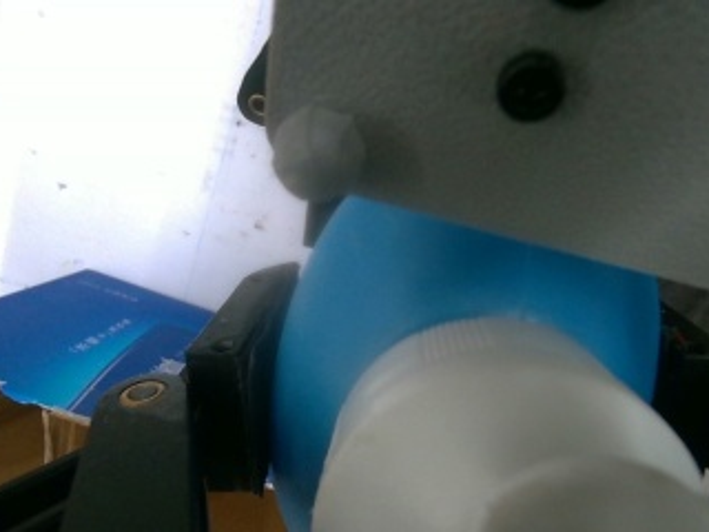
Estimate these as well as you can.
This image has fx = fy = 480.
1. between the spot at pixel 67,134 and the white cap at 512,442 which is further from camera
the spot at pixel 67,134
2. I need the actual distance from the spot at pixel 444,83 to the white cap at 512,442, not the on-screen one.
approximately 3.4 cm
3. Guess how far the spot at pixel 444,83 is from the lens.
approximately 4.3 cm
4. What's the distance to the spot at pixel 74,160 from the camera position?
approximately 37.6 cm
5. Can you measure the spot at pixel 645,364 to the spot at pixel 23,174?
approximately 44.1 cm
